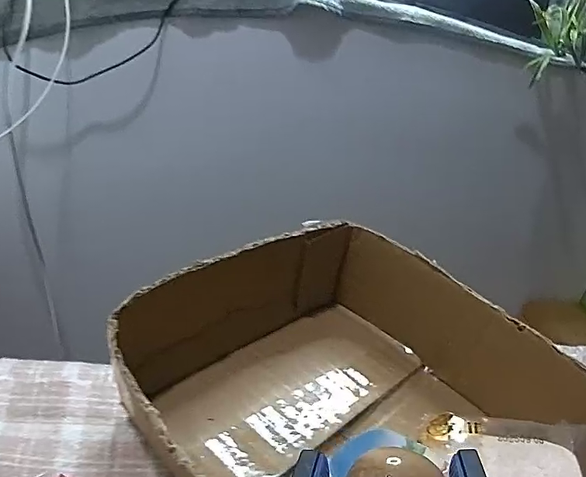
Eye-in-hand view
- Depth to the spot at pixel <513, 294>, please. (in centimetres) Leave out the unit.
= 80.0
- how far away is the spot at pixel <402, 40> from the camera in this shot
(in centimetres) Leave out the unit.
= 55.4
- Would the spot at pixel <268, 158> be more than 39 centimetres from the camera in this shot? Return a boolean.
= True
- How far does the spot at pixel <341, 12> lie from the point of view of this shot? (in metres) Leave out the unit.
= 0.522
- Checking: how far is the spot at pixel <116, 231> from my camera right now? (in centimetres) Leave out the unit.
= 63.6
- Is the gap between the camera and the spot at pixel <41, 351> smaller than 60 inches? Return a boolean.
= True
